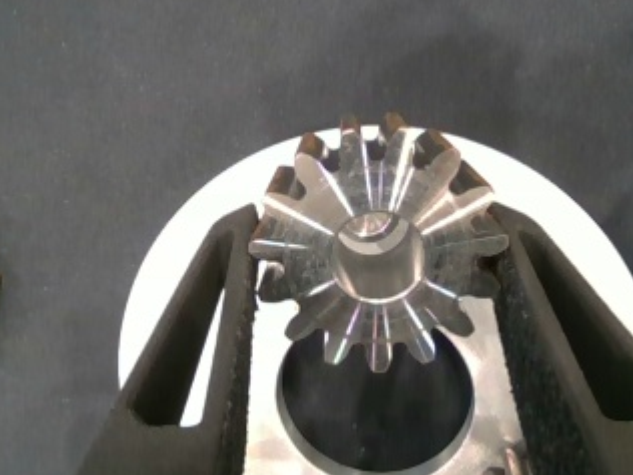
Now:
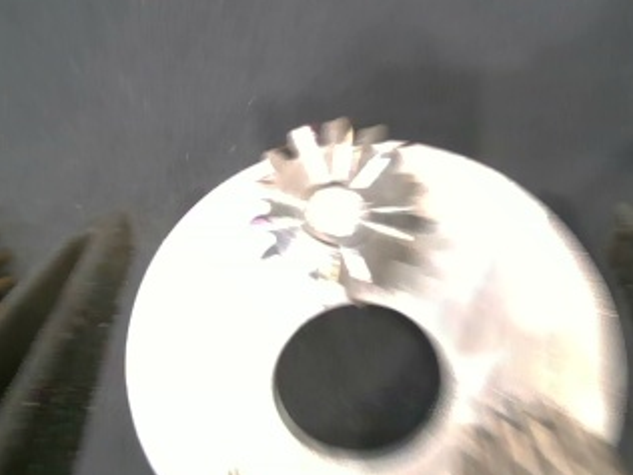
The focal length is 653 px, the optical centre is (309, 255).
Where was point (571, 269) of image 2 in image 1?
[613, 287]
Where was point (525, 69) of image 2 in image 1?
[569, 59]
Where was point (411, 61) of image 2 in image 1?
[439, 47]
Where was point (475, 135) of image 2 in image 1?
[509, 133]
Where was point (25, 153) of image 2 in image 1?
[9, 141]
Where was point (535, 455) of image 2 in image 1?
out of view
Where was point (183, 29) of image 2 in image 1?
[183, 6]
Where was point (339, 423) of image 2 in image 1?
[348, 444]
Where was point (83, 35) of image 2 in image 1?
[72, 11]
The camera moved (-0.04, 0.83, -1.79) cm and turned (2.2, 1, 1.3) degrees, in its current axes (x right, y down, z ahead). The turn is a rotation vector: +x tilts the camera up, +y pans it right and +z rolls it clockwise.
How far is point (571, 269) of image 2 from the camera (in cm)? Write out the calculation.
In image 1: (613, 287)
Lens distortion: small
Corrected for the turn = (613, 287) rotated by (-2.2, -1, -1.3) degrees = (601, 305)
Shift in y = 305 - 269 = 36 px
Pixels from centre = 305 - 255 = 50 px
Depth = (focal length * move down - pixels from centre * move ahead) / shift = (653 * 0.83 - 50 * (-1.79)) / 36 = (541.99 - (-89.5)) / 36 = 631.49 / 36 = 17.5 cm
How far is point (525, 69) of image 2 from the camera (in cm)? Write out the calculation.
In image 1: (569, 59)
Lens distortion: small
Corrected for the turn = (569, 59) rotated by (-2.2, -1, -1.3) degrees = (549, 82)
Shift in x = 549 - 525 = 24 px
Pixels from centre = 549 - 309 = 240 px
Depth = (focal length * move right - pixels from centre * move ahead) / shift = (653 * (-0.04) - 240 * (-1.79)) / 24 = (-26.12 - (-429.6)) / 24 = 403.48 / 24 = 16.8 cm
